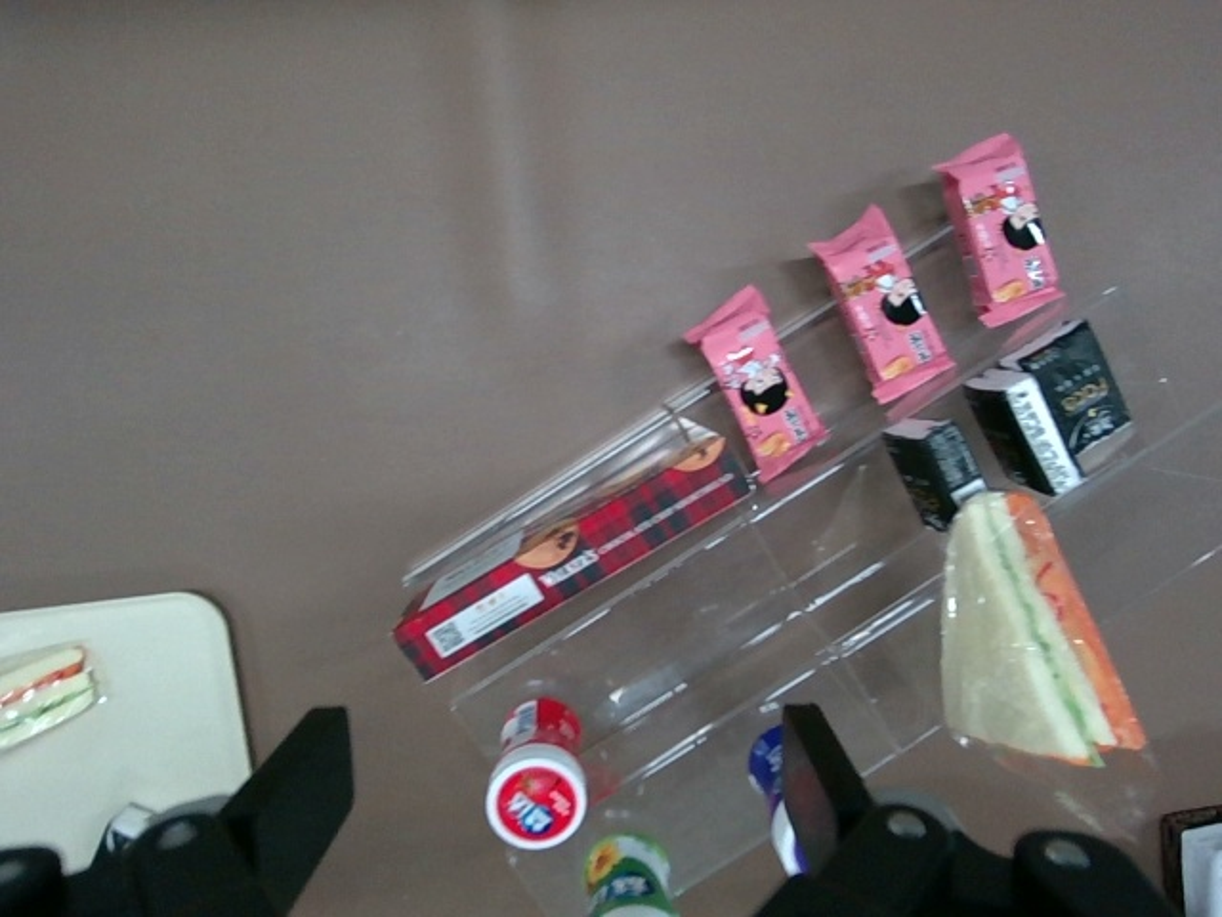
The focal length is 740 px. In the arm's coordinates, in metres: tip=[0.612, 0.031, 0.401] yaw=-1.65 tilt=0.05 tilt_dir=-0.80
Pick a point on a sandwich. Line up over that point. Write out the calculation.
Sandwich: pixel (1033, 686)
Going straight down, the gripper lands at: (590, 490)
Offset right in the picture ≈ 0.212 m
Offset up in the picture ≈ -0.075 m
Picture right, in the arm's axes = (cos(yaw), sin(yaw)) = (cos(-1.65), sin(-1.65)) = (-0.079, -0.997)
Picture up, in the arm's axes = (-sin(yaw), cos(yaw)) = (0.997, -0.079)
Move = offset right × picture right + offset up × picture up = 0.212 × (-0.079, -0.997) + (-0.075) × (0.997, -0.079) = (-0.092, -0.205) m
Target = tip + move = (0.612, 0.031) + (-0.092, -0.205) = (0.520, -0.174) m
Length of the move = √((-0.092)² + (-0.205)²) = 0.225 m
Lined up to begin with (within 0.02 m)? 0.225 ≥ 0.02, so no
